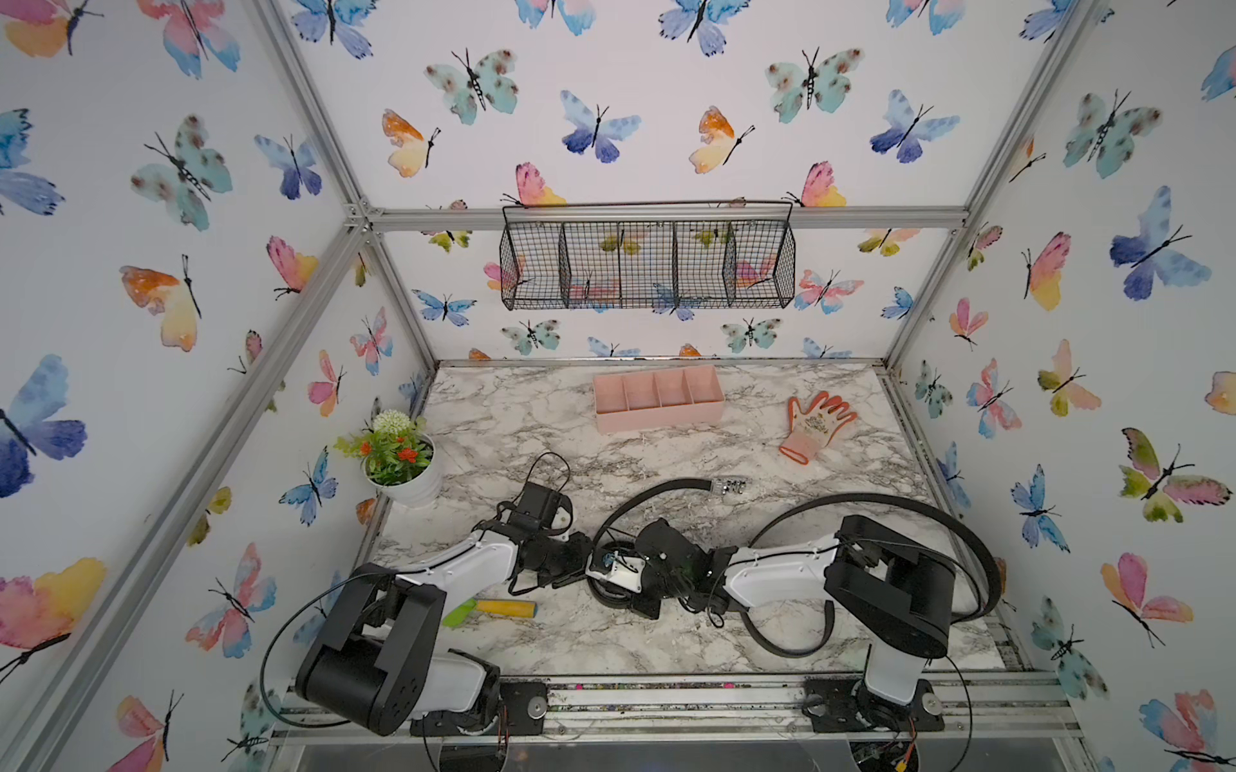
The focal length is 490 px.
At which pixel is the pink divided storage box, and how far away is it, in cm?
(665, 396), 116.5 cm
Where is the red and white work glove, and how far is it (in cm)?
(810, 430), 108.9 cm
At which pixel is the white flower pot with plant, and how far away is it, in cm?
(396, 450), 87.0 cm
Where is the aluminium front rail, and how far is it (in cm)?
(571, 700), 76.5 cm
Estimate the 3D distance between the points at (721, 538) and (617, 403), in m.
0.405
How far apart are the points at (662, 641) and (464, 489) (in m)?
0.496
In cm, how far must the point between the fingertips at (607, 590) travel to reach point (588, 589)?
3.8
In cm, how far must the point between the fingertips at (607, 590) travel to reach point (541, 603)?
12.2
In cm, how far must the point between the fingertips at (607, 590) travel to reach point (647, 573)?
12.2
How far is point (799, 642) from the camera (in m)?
0.821
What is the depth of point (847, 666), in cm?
79.5
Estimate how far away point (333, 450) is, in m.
0.905
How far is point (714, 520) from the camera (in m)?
0.962
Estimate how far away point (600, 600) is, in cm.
83.8
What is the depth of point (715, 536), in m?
0.939
